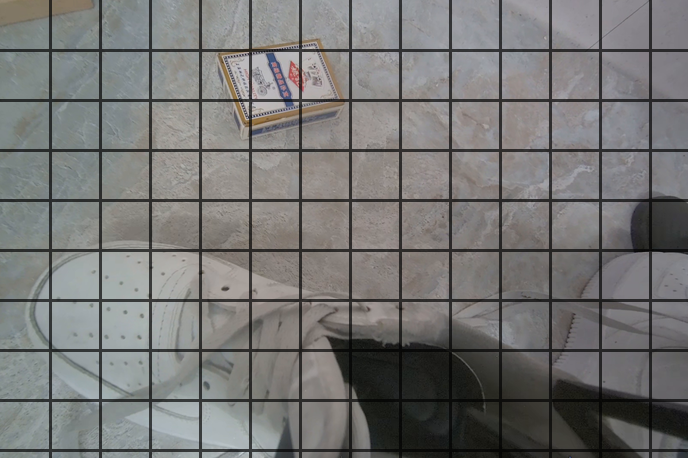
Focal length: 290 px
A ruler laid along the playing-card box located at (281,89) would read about 8.6cm.
